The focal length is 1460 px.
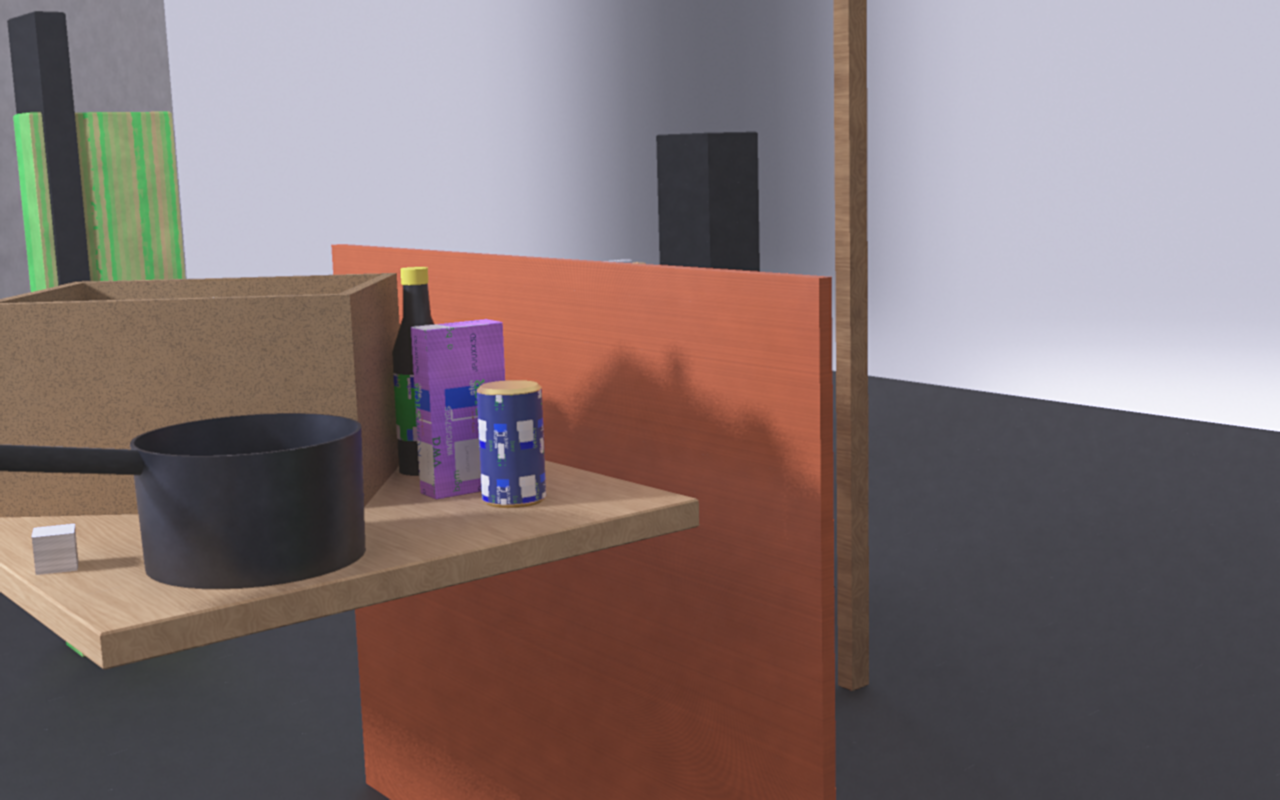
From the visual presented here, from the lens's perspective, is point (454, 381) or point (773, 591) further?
point (773, 591)

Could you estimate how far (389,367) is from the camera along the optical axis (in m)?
1.655

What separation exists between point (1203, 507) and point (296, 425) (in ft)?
11.606

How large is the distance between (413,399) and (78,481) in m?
0.358

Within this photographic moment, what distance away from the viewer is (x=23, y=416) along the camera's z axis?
148.6 centimetres

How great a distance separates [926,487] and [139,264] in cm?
253.4

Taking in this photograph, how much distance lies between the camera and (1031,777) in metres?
2.526

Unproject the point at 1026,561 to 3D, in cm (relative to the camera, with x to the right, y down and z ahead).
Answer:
(101.0, 42.2, 381.3)

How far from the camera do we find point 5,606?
3.690m

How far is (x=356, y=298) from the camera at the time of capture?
4.890 feet

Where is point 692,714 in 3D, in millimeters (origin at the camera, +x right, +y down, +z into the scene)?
(66, 393, 1823)

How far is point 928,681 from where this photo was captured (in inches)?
117.67

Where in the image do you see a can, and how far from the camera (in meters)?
(511, 443), 1.464 meters

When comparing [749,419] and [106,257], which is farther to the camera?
[106,257]

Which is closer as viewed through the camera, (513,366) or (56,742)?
(513,366)

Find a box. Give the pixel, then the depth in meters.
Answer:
[452, 401], 1.521 meters

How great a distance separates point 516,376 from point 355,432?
0.751 m

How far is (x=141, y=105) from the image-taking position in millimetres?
6069

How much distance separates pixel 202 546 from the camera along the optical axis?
1223 mm
